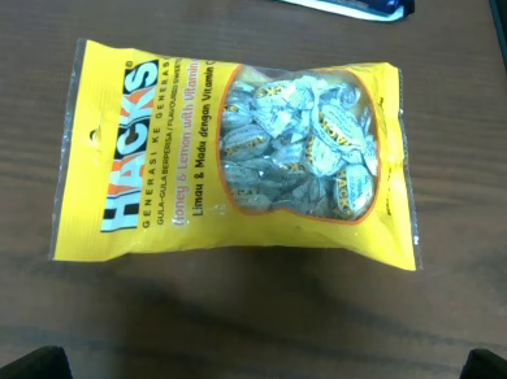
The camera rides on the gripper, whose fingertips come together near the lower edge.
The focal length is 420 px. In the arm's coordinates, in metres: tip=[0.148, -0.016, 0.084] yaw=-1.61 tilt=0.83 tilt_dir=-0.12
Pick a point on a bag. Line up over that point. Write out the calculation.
Bag: at (225, 155)
Where the gripper would land: (238, 377)
Error right in the image ≈ -0.011 m
Error up in the image ≈ 0.091 m
Image right, in the arm's axes = (cos(yaw), sin(yaw)) = (cos(-1.61), sin(-1.61)) = (-0.039, -0.999)
Image up, in the arm's axes = (-sin(yaw), cos(yaw)) = (0.999, -0.039)
Move = error right × image right + error up × image up = -0.011 × (-0.039, -0.999) + 0.091 × (0.999, -0.039) = (0.091, 0.007) m
Goal = tip + move = (0.148, -0.016) + (0.091, 0.007) = (0.239, -0.009) m
Distance to move = √(0.091² + 0.007²) = 0.091 m
Lined up already (within 0.02 m)? 0.091 ≥ 0.02, so no
